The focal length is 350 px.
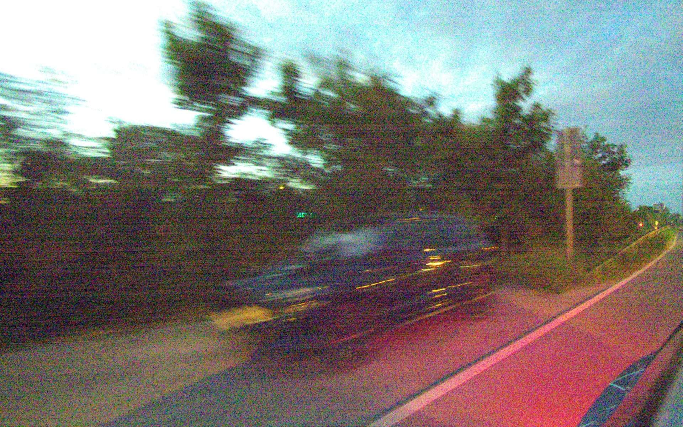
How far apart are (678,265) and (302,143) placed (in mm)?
12120

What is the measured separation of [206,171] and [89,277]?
2994 mm

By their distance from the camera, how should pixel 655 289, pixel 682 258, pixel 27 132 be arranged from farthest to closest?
pixel 682 258 > pixel 655 289 > pixel 27 132

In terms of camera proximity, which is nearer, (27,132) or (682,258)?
(27,132)

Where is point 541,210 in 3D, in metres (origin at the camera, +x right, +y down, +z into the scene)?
(9.30, 0.06, 16.04)

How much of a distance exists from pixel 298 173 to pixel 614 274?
835 cm

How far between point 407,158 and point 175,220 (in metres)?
6.26

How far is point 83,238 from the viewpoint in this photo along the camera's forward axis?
20.7 feet

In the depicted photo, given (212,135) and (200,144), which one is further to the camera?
(212,135)

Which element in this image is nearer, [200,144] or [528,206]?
[200,144]

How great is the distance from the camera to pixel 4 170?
727 cm

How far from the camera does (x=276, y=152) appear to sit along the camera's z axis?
37.4 ft

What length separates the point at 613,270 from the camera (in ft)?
29.8

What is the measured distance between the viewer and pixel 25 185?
633cm

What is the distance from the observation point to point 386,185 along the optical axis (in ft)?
31.3

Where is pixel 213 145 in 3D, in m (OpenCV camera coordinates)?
(-2.43, -1.21, 6.98)

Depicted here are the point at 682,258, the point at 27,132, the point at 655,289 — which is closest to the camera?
the point at 27,132

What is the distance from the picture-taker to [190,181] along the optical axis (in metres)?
7.19

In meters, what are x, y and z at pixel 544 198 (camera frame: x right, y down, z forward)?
(9.15, -0.47, 15.54)

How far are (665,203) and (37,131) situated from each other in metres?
47.5

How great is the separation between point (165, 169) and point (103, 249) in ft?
6.28

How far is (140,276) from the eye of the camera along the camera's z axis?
291 inches

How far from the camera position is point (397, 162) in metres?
10.2
